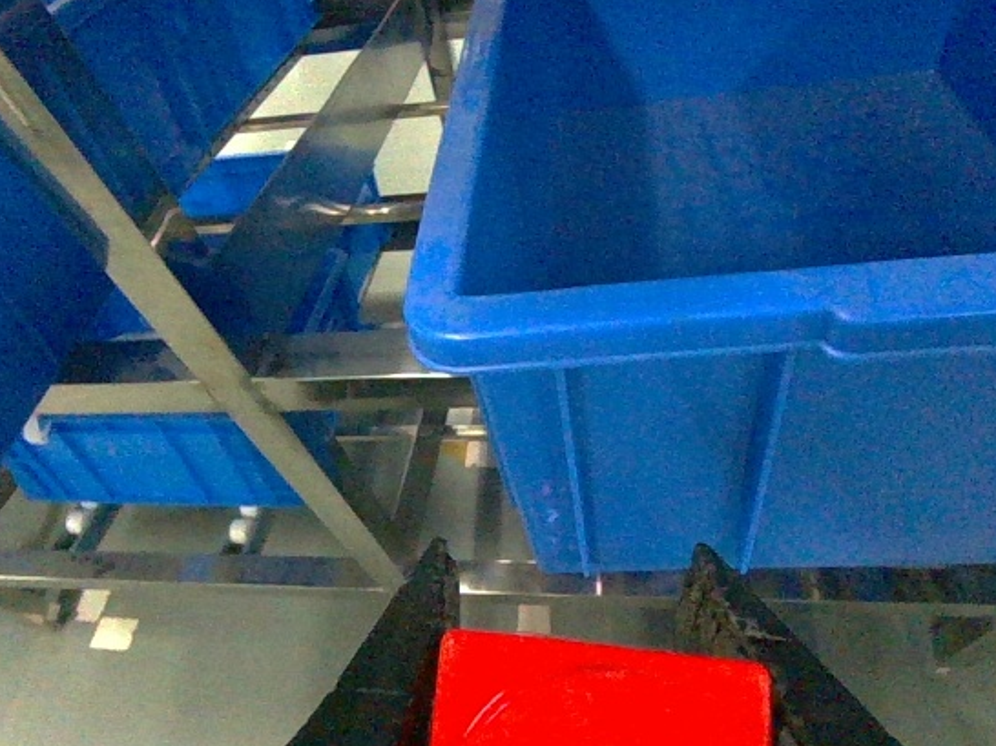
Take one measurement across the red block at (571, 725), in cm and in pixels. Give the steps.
True span: about 3.0 cm
Edge pixels: (433, 725), (770, 725)
Span in the image = 770 - 433 = 337 px
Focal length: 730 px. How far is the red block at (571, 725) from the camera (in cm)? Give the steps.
Distance from the camera = focal length * true span / span in the image = 730 * 3.0 / 337 = 6.5 cm
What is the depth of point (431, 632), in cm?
7.7
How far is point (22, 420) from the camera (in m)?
0.45
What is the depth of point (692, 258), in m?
0.49
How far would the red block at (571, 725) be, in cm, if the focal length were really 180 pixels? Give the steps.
Distance from the camera = focal length * true span / span in the image = 180 * 3.0 / 337 = 1.6 cm
